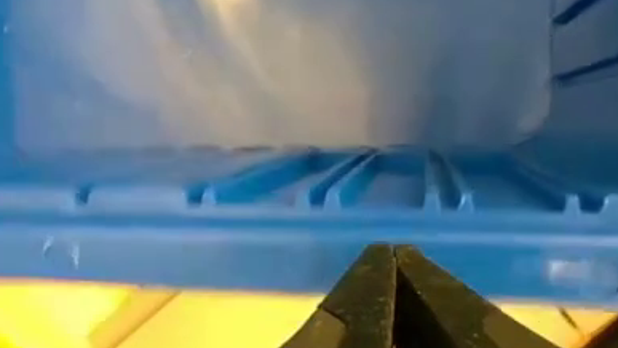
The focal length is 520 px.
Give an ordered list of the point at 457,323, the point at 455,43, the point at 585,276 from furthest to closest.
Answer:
the point at 455,43
the point at 585,276
the point at 457,323

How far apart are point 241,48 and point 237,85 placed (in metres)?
0.02

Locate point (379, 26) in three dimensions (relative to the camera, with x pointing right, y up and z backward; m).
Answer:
(0.037, 0.076, -0.265)

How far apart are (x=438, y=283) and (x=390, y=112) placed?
0.19 m

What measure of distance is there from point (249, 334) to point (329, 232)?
265 mm

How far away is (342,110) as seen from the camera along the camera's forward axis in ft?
0.89

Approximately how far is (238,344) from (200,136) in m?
0.16

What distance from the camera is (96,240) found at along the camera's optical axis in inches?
5.23

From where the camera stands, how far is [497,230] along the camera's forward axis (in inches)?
4.45

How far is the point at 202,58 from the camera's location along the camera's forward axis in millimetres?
289

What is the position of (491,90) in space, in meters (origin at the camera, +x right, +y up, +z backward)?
(0.091, 0.042, -0.253)

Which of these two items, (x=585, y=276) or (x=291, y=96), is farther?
(x=291, y=96)

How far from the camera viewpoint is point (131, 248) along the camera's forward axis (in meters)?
0.13

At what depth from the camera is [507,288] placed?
113 millimetres

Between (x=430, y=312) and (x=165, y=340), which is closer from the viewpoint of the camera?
(x=430, y=312)

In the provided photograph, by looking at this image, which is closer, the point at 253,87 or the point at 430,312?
the point at 430,312

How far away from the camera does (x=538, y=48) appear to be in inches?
9.67

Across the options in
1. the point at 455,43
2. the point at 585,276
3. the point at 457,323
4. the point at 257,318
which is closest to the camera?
the point at 457,323

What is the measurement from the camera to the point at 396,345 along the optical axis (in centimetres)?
9.1

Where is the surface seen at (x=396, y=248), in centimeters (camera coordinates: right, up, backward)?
(1.8, -1.5, -10.2)

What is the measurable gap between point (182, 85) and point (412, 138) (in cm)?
13.0

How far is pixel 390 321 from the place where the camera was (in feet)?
0.23
